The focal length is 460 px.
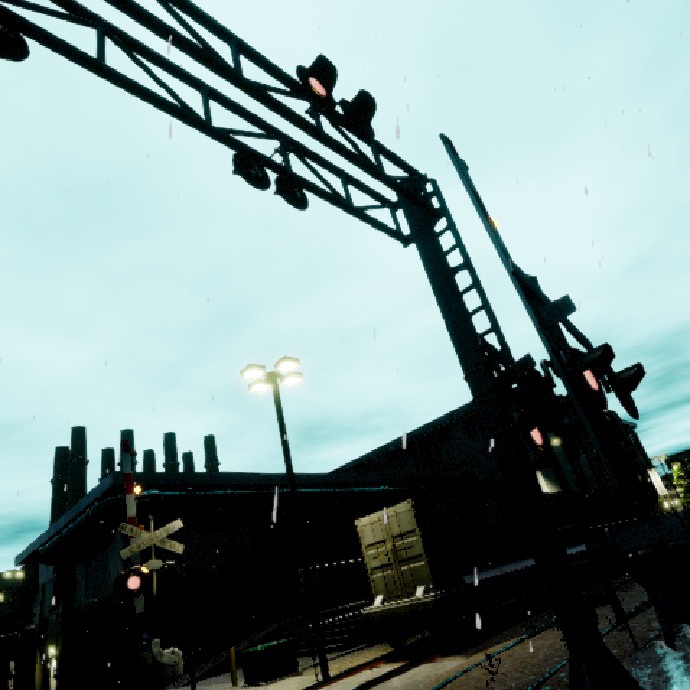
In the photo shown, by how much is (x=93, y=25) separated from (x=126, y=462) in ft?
37.1

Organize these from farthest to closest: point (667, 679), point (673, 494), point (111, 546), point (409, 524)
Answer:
point (673, 494) → point (111, 546) → point (409, 524) → point (667, 679)

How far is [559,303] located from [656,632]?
7.54 m

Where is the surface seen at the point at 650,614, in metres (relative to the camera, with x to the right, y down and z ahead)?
(7.08, 6.29, 10.49)

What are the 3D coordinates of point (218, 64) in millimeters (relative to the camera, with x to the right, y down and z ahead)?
(-1505, -3297, 5658)

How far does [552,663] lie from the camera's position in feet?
26.5

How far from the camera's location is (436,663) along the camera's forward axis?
434 inches

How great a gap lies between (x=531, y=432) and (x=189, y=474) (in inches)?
1006

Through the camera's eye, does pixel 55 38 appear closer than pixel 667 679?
Yes

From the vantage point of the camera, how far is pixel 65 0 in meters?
5.56

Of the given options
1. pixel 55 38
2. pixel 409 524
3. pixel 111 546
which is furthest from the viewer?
pixel 111 546

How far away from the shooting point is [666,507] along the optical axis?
62.8m

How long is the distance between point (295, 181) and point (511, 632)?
13755 millimetres

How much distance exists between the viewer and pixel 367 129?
23.2 feet

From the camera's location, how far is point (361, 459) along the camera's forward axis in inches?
2043

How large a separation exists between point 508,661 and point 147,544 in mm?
9611

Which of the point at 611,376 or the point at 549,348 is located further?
the point at 611,376

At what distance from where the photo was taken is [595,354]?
477 cm

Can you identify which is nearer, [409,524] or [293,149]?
[293,149]

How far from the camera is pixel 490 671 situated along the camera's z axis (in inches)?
313

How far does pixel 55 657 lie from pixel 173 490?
48.8ft

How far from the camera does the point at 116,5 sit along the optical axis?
4.92 m

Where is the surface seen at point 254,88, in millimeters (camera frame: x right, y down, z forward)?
(-1145, -3194, 5998)
